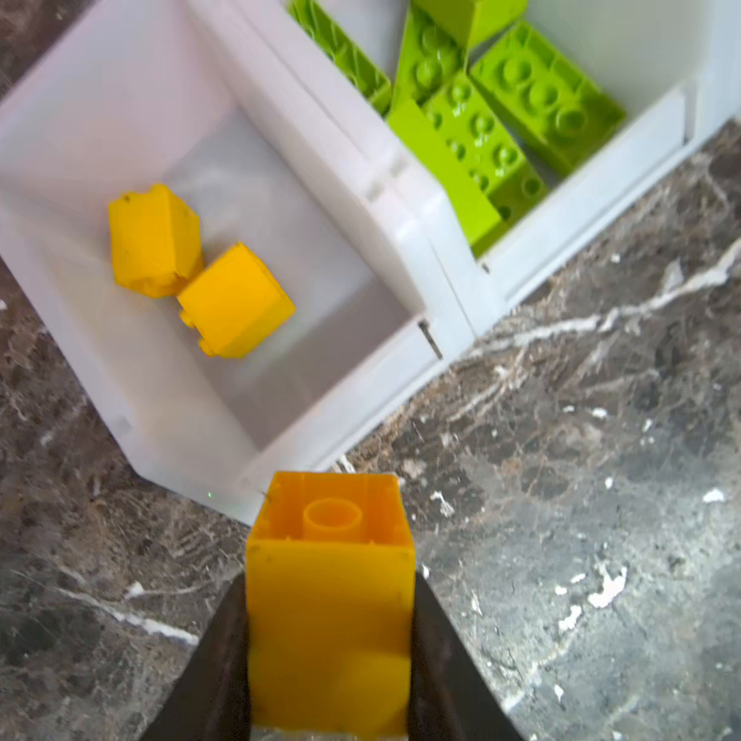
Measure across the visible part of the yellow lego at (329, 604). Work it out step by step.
Actual size ≈ 3.0 cm
Edges: (247, 603), (413, 607)
Size in the image = √((413 - 247)² + (607 - 603)²) = 166 px
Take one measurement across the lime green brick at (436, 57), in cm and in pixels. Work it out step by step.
Actual size ≈ 3.2 cm
Edges: (400, 51), (466, 63)
Size in the image = √((466 - 400)² + (63 - 51)²) = 67 px
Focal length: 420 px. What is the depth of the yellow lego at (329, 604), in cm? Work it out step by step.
Depth = focal length · actual size / size in the image = 420 · 3.0 / 166 = 7.6 cm
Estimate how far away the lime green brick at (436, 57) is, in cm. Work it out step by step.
Depth = focal length · actual size / size in the image = 420 · 3.2 / 67 = 20.1 cm
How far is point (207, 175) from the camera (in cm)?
22.7
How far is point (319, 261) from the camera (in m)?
0.213
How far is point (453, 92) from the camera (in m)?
0.177
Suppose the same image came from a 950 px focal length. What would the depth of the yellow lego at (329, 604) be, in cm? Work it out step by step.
Depth = focal length · actual size / size in the image = 950 · 3.0 / 166 = 17.2 cm
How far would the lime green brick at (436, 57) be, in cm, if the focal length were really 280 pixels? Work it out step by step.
Depth = focal length · actual size / size in the image = 280 · 3.2 / 67 = 13.4 cm
